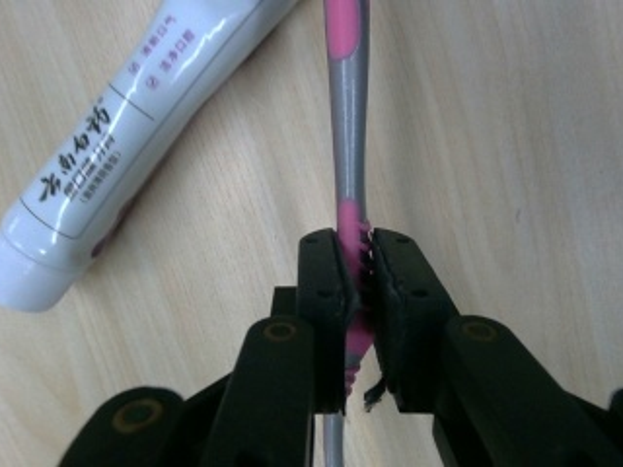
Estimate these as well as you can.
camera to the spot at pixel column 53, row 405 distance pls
Roughly 17.2 centimetres.
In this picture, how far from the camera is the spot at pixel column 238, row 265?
The spot at pixel column 238, row 265 sits about 15.7 centimetres away.
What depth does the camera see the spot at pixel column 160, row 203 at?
Somewhere near 15.6 centimetres.
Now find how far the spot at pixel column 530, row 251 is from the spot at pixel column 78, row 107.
About 16.9 centimetres.
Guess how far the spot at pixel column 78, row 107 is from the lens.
The camera is 15.4 centimetres from the spot at pixel column 78, row 107.
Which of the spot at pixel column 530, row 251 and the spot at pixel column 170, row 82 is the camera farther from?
The spot at pixel column 530, row 251, it's more distant.
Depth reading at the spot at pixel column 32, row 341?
Depth: 16.9 centimetres.
